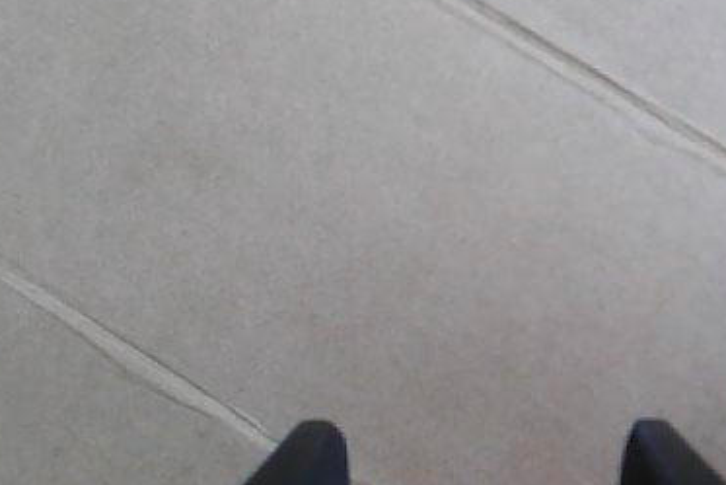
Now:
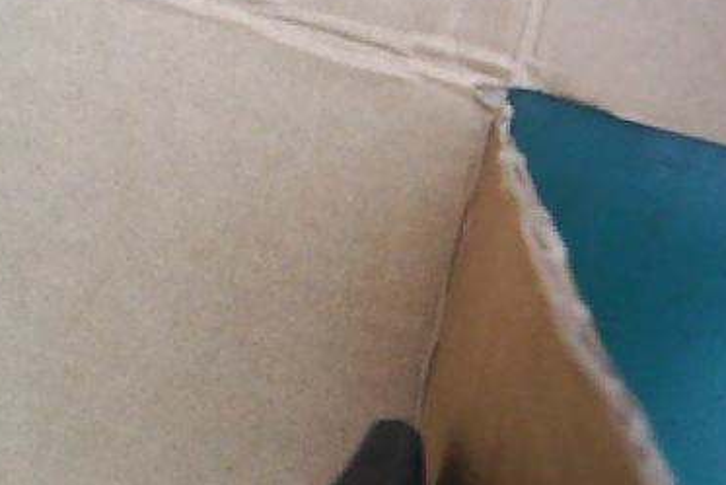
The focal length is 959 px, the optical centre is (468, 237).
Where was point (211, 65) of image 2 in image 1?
out of view
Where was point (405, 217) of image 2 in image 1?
out of view
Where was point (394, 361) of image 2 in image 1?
out of view
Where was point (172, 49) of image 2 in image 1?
out of view
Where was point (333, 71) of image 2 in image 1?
out of view
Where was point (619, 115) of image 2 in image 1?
out of view
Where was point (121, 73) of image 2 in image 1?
[695, 221]
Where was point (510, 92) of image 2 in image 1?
out of view
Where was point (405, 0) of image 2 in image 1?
out of view
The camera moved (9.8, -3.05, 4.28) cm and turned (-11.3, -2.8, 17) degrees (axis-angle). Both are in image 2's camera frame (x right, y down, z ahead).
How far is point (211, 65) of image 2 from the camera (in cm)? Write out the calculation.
Same point in image 1: out of view, so can't triangulate
Depth by eye ≈ 14.2 cm
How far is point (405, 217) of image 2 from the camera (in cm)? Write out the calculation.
Same point in image 1: out of view, so can't triangulate
Depth by eye ≈ 14.4 cm
